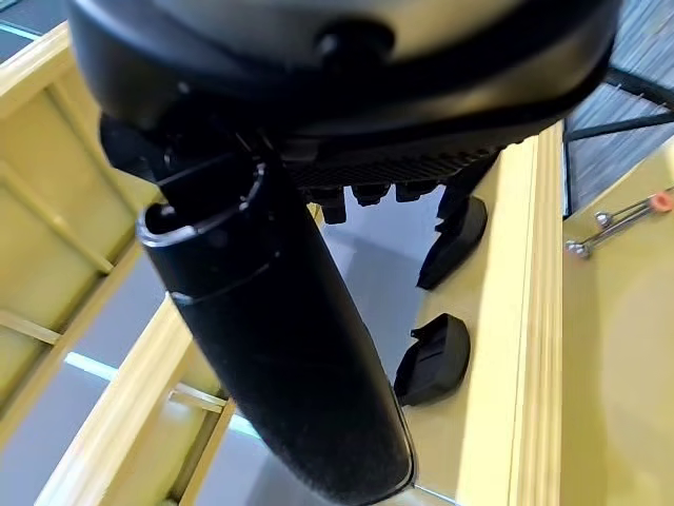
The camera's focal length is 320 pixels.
The point at [204, 455] is how far from the camera, in millimetres? Just the number. 378
Does the gap between the lens and the point at [164, 491] exceed 500 millimeters? True or false? false
For this image, determine the depth of the point at [285, 397]. Use millimetres. Just the number. 71
Is it the case that the point at [494, 81] is closer to the camera than the point at [357, 367]? True or false? true
Camera-to-point at [458, 332] range, in millimetres? Just the number. 504
